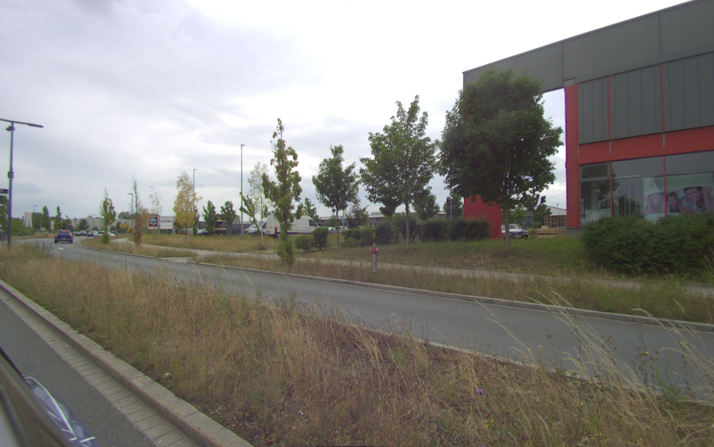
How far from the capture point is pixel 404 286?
34.5ft

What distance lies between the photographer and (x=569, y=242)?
17.6 meters

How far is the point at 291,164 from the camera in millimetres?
15579

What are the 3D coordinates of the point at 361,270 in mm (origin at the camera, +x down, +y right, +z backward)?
(1501, 323, -11850)

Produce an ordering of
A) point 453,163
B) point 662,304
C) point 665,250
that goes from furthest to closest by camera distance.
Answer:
point 453,163 → point 665,250 → point 662,304

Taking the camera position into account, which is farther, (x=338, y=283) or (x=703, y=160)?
(x=703, y=160)

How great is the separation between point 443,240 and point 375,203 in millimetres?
7086

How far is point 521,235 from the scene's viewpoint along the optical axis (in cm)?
2394

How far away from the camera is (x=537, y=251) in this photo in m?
16.1

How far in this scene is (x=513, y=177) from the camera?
51.4 feet

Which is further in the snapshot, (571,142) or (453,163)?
(571,142)

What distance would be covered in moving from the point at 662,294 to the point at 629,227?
224 inches

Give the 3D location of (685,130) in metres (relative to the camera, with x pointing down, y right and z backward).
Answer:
(-4.25, 16.06, -17.82)

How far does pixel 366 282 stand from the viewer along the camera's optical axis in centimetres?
1114

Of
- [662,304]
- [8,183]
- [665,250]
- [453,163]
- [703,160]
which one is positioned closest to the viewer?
[662,304]

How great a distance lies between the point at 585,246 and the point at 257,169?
2268cm

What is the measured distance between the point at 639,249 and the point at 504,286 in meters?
6.06

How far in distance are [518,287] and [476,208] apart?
629 inches

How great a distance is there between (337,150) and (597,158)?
14.6m

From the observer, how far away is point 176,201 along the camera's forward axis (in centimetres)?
3778

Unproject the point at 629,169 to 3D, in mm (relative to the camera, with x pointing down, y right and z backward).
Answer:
(-3279, 17877, -23911)

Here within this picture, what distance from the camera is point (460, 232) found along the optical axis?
23.4 meters

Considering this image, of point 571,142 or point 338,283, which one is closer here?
point 338,283
